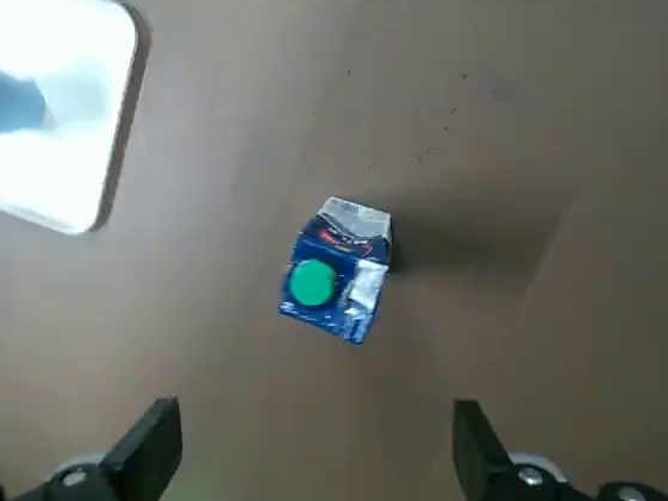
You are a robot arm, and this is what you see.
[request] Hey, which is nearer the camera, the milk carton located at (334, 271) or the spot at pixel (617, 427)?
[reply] milk carton located at (334, 271)
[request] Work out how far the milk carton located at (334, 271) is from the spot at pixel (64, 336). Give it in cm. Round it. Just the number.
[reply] 44
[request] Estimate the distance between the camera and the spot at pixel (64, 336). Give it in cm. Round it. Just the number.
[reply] 60
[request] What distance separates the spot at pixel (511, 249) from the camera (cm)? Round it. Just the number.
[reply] 51
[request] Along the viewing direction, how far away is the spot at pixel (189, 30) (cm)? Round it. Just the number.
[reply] 50
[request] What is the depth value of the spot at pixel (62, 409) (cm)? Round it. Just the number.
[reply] 62
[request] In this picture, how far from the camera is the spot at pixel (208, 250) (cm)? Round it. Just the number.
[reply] 55
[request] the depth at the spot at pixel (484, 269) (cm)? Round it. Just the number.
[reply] 52
